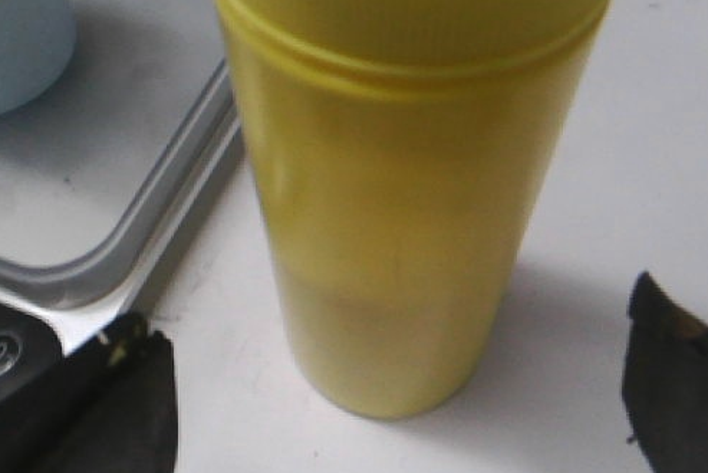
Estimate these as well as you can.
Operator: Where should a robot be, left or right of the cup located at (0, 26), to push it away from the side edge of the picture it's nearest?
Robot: left
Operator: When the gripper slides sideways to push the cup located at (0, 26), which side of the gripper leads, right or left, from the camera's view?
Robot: left
